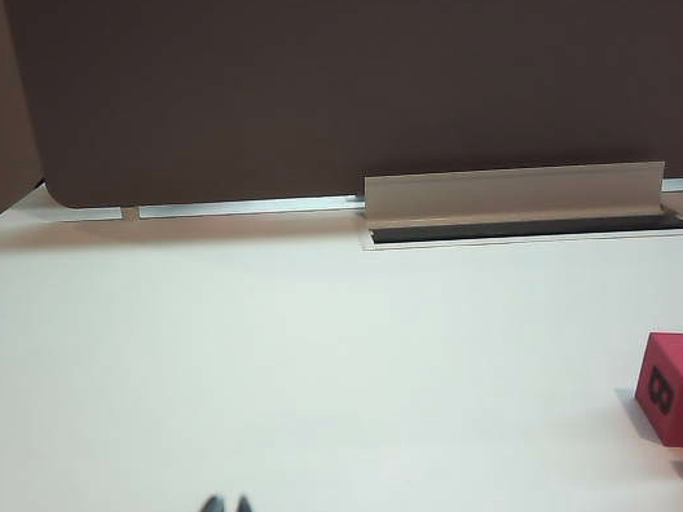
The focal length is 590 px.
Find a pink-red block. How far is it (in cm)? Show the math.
Position in the image: (669, 385)
Edge pixels: (661, 331), (661, 442)
Apparent size = 442 − 331 = 111 px
Actual size ≈ 6.8 cm
Distance = focal length × actual size / apparent size = 590 × 6.8 / 111 = 36.1 cm
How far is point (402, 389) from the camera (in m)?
0.415
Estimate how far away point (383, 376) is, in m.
0.430
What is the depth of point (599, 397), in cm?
39.6
